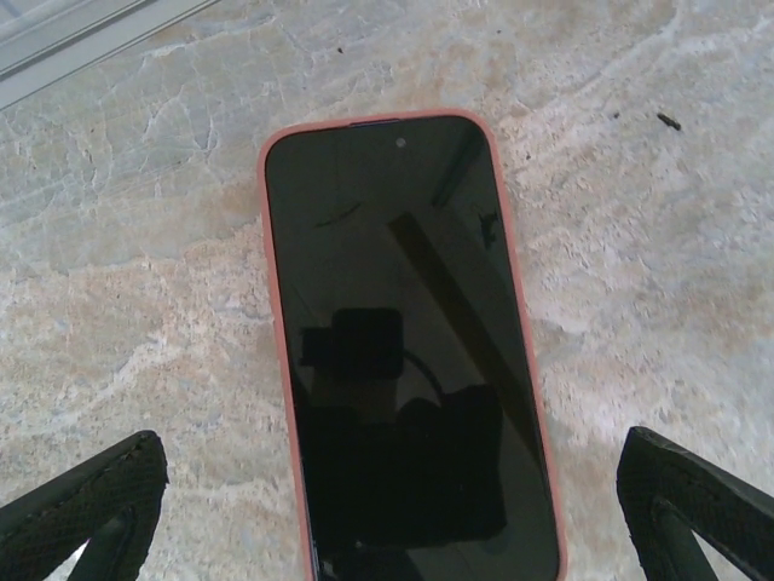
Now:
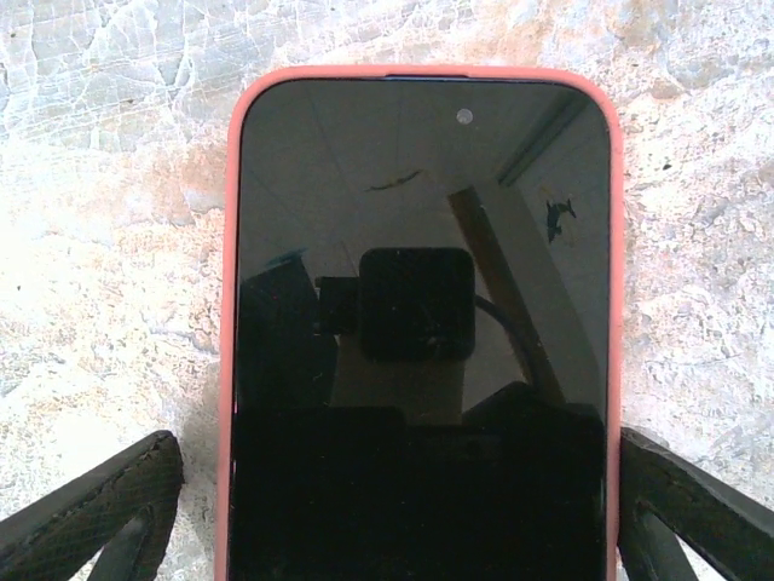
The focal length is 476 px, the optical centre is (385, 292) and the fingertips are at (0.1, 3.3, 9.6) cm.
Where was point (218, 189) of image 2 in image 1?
[247, 210]
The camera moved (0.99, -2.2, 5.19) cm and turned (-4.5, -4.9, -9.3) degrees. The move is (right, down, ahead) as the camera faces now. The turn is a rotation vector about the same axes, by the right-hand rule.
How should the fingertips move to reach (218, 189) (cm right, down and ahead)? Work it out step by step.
In image 1: (247, 210)
Lens distortion: small
Corrected for the turn = (247, 210) rotated by (4.5, 4.9, 9.3) degrees = (306, 155)
Disparity in x = 306 - 218 = 88 px
Pixels from centre = 306 - 385 = -79 px
Depth = (focal length · move right - pixels from centre · move ahead) / disparity = (476 · 0.99 - (-79) · 5.19) / 88 = (471.24 - (-410.01)) / 88 = 881.25 / 88 = 10.0 cm
Right of the camera = (x - centre x) · depth / focal length = (218 - 385) · 10.0 / 476 = -3.5 cm
Down from the camera = (y - centre y) · depth / focal length = (189 - 292) · 10.0 / 476 = -2.2 cm
Offset = (right, down, depth) - fingertips = (-3.5, -2.2, 10.0) - (0.1, 3.3, 9.6) = (-3.6, -5.5, 0.4) cm
Is that point where the fingertips would close? no
